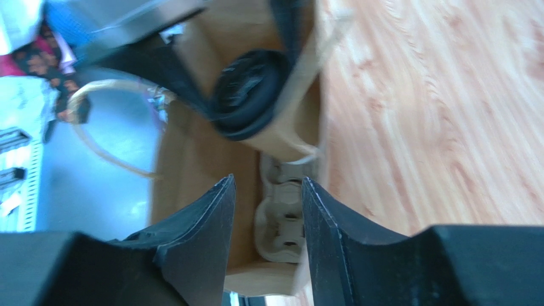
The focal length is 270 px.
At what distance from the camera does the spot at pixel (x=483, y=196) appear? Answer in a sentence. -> The depth is 16.9 inches.
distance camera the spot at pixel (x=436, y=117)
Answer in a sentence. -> I'd estimate 18.9 inches.
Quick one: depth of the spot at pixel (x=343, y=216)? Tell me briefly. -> Somewhere near 3.6 inches.
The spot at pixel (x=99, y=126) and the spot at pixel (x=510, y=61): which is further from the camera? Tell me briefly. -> The spot at pixel (x=99, y=126).
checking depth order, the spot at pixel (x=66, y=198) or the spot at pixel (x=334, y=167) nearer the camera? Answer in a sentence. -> That's the spot at pixel (x=334, y=167).
